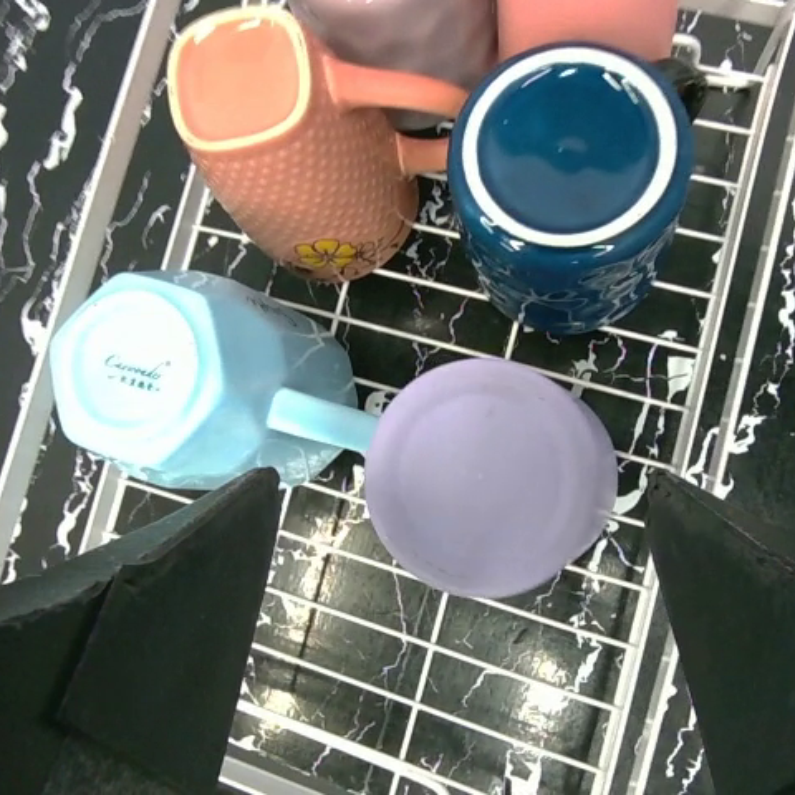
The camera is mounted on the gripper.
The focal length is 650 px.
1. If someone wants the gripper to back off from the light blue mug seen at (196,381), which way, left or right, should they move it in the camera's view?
right
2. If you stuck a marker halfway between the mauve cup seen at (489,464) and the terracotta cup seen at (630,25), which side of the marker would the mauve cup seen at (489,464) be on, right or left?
left
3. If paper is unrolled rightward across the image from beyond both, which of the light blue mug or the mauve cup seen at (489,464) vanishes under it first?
the light blue mug
